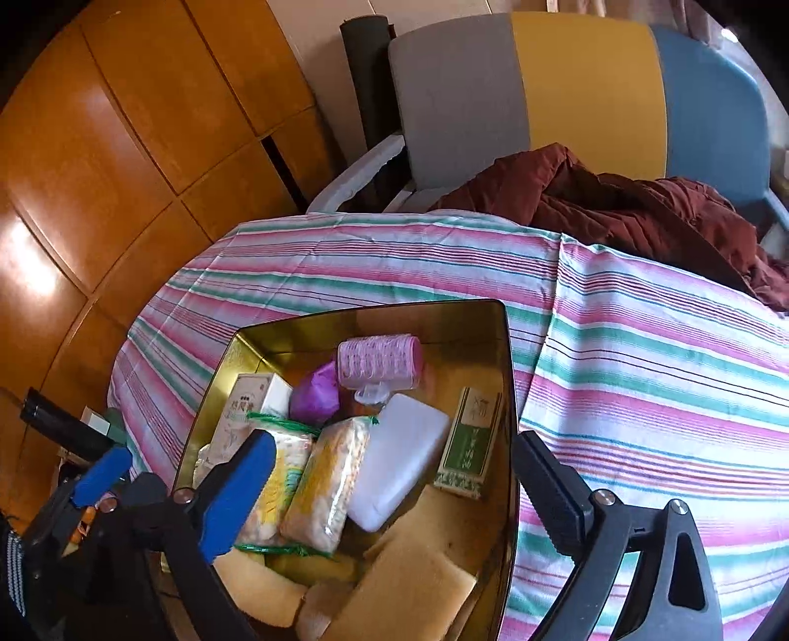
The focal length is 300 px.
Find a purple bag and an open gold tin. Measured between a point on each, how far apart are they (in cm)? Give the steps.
Purple bag: at (315, 397), depth ≈ 23.1 cm
Open gold tin: at (374, 315), depth ≈ 25.4 cm
Offset in the image plane ≈ 8.0 cm
Depth offset = 25.4 - 23.1 = 2.3 cm
Total distance = √(offset in the image plane² + depth offset²) = √(8.0² + 2.3²) = 8.3 cm
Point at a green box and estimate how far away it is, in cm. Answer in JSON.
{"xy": [469, 449], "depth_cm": 17.7}
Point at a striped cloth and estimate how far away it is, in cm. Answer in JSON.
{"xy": [641, 355], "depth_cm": 19.6}
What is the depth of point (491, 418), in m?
0.183
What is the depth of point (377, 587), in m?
0.095
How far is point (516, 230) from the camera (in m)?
0.330
